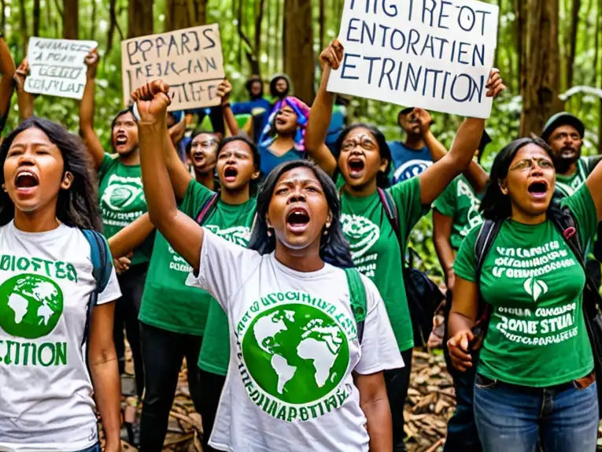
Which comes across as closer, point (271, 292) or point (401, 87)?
point (271, 292)

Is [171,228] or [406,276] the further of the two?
[406,276]

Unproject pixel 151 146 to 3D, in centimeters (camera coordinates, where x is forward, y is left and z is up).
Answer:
(235, 52, 28)

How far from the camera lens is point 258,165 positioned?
3723 mm

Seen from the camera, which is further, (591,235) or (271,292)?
(591,235)

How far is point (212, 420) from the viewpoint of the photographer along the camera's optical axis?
11.1ft

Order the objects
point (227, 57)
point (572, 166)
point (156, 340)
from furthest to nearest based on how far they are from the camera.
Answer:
point (227, 57), point (572, 166), point (156, 340)

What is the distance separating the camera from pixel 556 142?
4.22m

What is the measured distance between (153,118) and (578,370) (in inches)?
78.6

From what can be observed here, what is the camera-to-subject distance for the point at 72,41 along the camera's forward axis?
542 cm

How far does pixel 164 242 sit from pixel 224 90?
1.50m

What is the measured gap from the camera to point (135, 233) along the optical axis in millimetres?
3535

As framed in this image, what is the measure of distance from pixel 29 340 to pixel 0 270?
0.25m

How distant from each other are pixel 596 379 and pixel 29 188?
99.3 inches

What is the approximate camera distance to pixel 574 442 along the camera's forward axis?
287 cm

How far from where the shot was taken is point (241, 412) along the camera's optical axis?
90.2 inches

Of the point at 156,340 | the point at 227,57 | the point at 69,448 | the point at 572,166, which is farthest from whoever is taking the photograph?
the point at 227,57

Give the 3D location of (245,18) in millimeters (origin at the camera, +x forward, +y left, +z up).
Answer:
(17704, 1457, 5410)

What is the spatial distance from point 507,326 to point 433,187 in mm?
737

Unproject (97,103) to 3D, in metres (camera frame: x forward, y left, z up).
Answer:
(12.50, 3.77, 2.26)

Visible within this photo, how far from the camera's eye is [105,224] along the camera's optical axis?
4.37 m

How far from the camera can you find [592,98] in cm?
1613

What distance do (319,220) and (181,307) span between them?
1.41m
